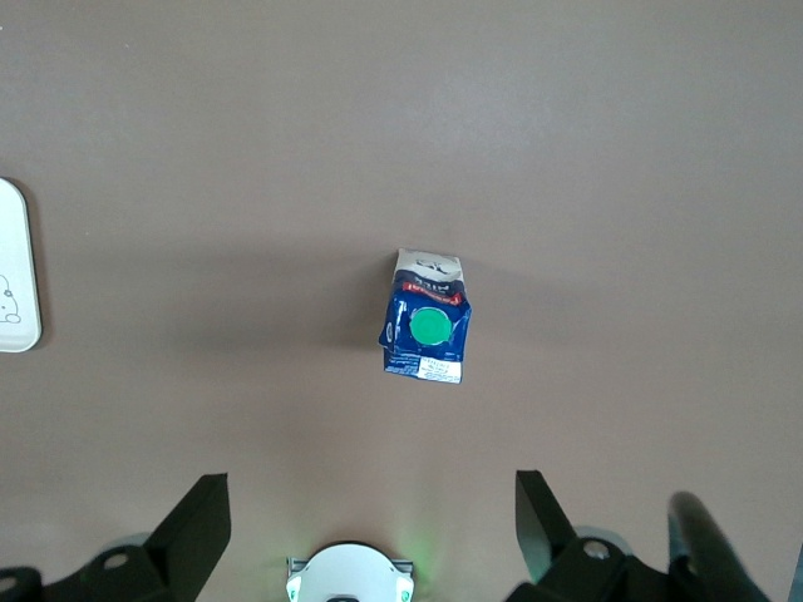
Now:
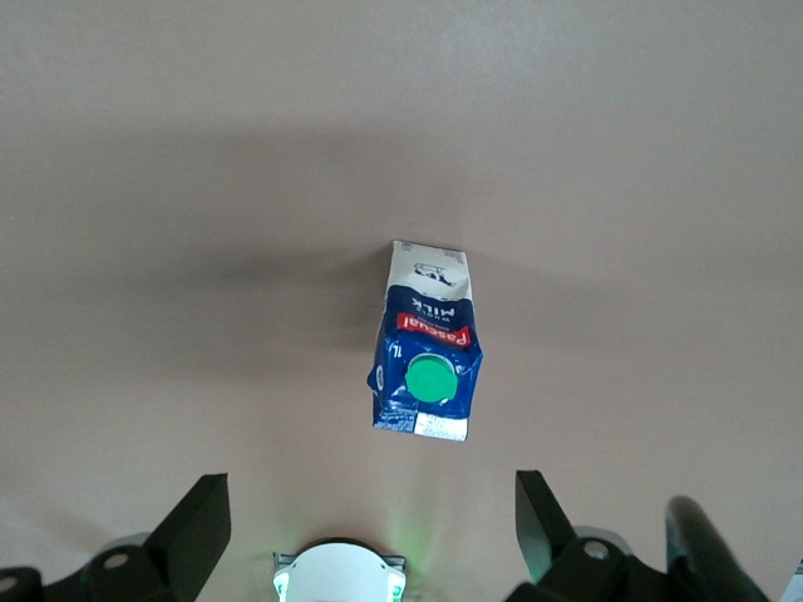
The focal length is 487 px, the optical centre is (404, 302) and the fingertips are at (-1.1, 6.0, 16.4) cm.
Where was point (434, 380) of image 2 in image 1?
[433, 326]
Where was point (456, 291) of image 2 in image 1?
[450, 277]
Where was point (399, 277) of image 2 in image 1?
[404, 265]
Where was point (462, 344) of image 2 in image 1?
[455, 304]
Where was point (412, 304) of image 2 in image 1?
[414, 280]
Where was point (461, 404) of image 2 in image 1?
[455, 349]
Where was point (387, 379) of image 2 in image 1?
[395, 331]
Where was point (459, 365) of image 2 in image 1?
[453, 316]
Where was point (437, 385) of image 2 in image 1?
[435, 330]
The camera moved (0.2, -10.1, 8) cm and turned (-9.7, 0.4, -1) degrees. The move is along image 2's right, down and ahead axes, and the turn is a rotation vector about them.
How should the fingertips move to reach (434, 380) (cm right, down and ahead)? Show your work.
Match in image 1: (433, 326)
Lens distortion: small
Corrected for the turn = (433, 326) rotated by (9.7, -0.4, 1) degrees = (430, 244)
Shift in y = 244 - 380 = -136 px
Pixels from centre = 244 - 302 = -58 px
Depth = (focal length · move down - pixels from centre · move ahead) / shift = (487 · (-10.1) - (-58) · 8) / (-136) = (-4918.7 - (-464)) / (-136) = -4454.7 / (-136) = 32.8 cm
Right of the camera = (x - centre x) · depth / focal length = (434 - 404) · 32.8 / 487 = 2.0 cm
Down from the camera = (y - centre y) · depth / focal length = (380 - 302) · 32.8 / 487 = 5.3 cm
From the fingertips = (right, down, depth) - fingertips = (2.0, 5.3, 32.8) - (-1.1, 6.0, 16.4) = (3.1, -0.7, 16.4) cm
Between the fingers? no
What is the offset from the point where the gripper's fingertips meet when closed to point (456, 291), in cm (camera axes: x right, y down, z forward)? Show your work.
Match in image 1: (450, 277)
Lens distortion: small
Corrected for the turn = (450, 277) rotated by (9.7, -0.4, 1) degrees = (449, 194)
Shift in y = 194 - 291 = -97 px
Pixels from centre = 194 - 302 = -108 px
Depth = (focal length · move down - pixels from centre · move ahead) / shift = (487 · (-10.1) - (-108) · 8) / (-97) = (-4918.7 - (-864)) / (-97) = -4054.7 / (-97) = 41.8 cm
Right of the camera = (x - centre x) · depth / focal length = (456 - 404) · 41.8 / 487 = 4.5 cm
Down from the camera = (y - centre y) · depth / focal length = (291 - 302) · 41.8 / 487 = -0.9 cm
From the fingertips = (right, down, depth) - fingertips = (4.5, -0.9, 41.8) - (-1.1, 6.0, 16.4) = (5.6, -6.9, 25.4) cm
Between the fingers? no
